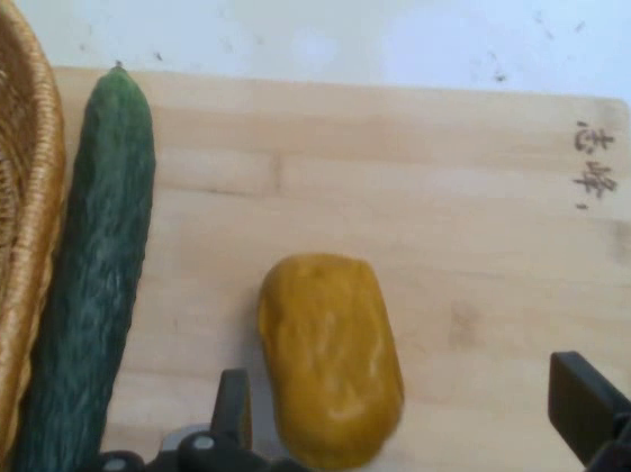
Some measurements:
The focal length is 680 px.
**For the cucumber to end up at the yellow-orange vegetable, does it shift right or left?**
right

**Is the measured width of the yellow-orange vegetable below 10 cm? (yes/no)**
yes

